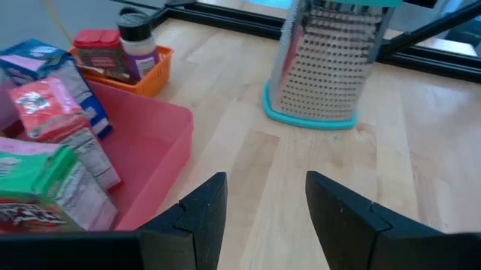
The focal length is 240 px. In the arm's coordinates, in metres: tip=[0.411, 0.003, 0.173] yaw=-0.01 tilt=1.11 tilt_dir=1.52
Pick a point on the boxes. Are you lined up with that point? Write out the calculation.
Boxes: at (52, 142)
Going straight down, the gripper lands: below the picture
Error right in the picture ≈ -0.160 m
Error up in the picture ≈ 0.069 m
Picture right, in the arm's axes = (cos(yaw), sin(yaw)) = (cos(-0.01), sin(-0.01)) = (1.000, -0.010)
Picture up, in the arm's axes = (-sin(yaw), cos(yaw)) = (0.010, 1.000)
Move = error right × picture right + error up × picture up = -0.160 × (1.000, -0.010) + 0.069 × (0.010, 1.000) = (-0.159, 0.071) m
Target = tip + move = (0.411, 0.003) + (-0.159, 0.071) = (0.252, 0.074) m
Distance to move = √((-0.159)² + 0.071²) = 0.174 m
Lined up (within 0.02 m)? 0.174 ≥ 0.02, so no
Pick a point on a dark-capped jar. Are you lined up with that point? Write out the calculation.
Dark-capped jar: at (136, 40)
Going straight down, the gripper lands: below the picture
Error right in the picture ≈ -0.155 m
Error up in the picture ≈ 0.270 m
Picture right, in the arm's axes = (cos(yaw), sin(yaw)) = (cos(-0.01), sin(-0.01)) = (1.000, -0.010)
Picture up, in the arm's axes = (-sin(yaw), cos(yaw)) = (0.010, 1.000)
Move = error right × picture right + error up × picture up = -0.155 × (1.000, -0.010) + 0.270 × (0.010, 1.000) = (-0.152, 0.272) m
Target = tip + move = (0.411, 0.003) + (-0.152, 0.272) = (0.259, 0.275) m
Distance to move = √((-0.152)² + 0.272²) = 0.312 m
Lined up (within 0.02 m)? 0.312 ≥ 0.02, so no
